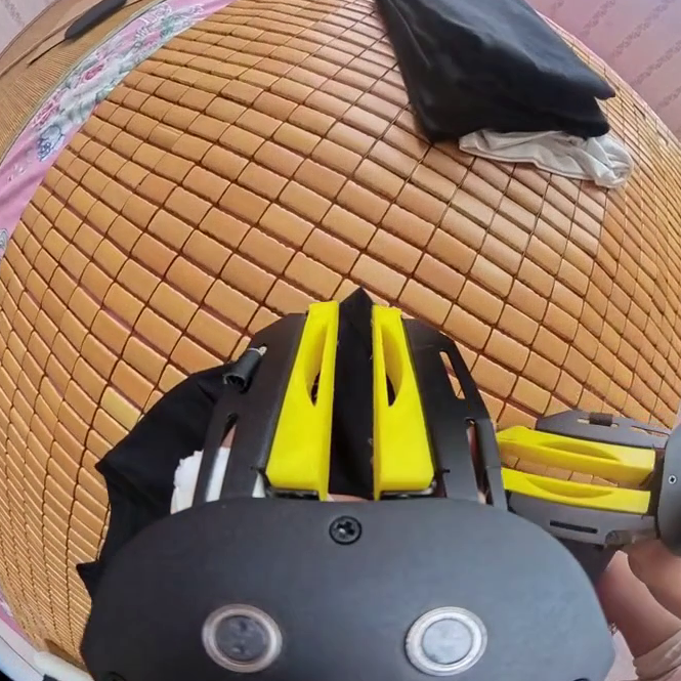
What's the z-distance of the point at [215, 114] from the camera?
About 242 mm.

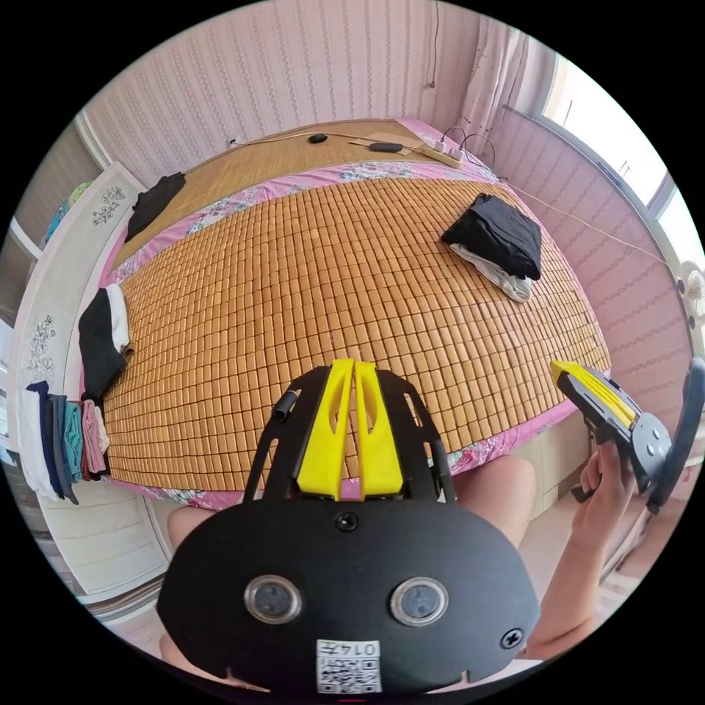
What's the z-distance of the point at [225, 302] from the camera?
About 483 mm.

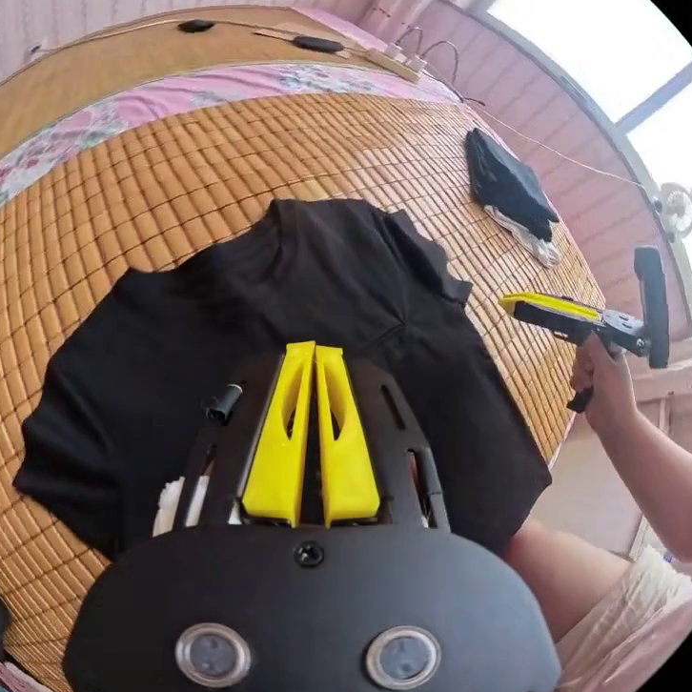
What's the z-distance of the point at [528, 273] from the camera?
About 608 mm.

